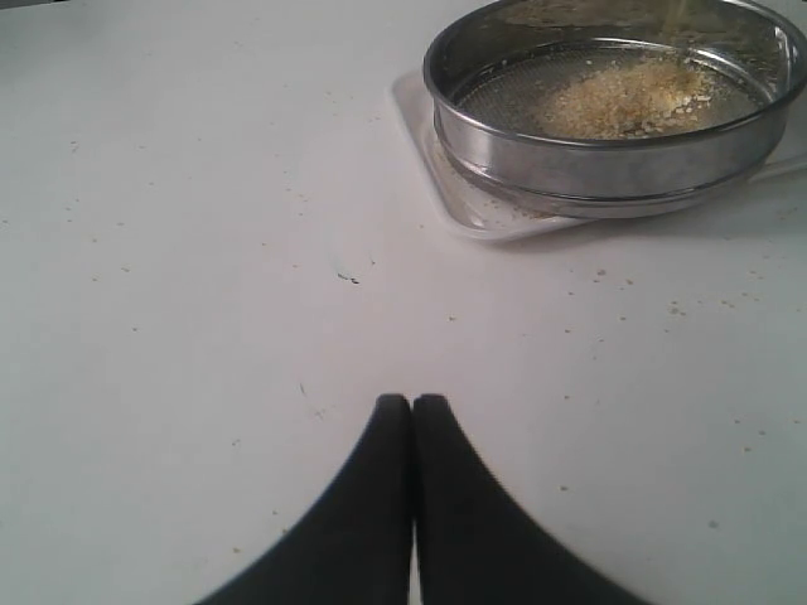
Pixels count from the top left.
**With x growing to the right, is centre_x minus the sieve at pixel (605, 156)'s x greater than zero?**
No

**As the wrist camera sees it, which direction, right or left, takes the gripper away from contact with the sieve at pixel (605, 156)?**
Left

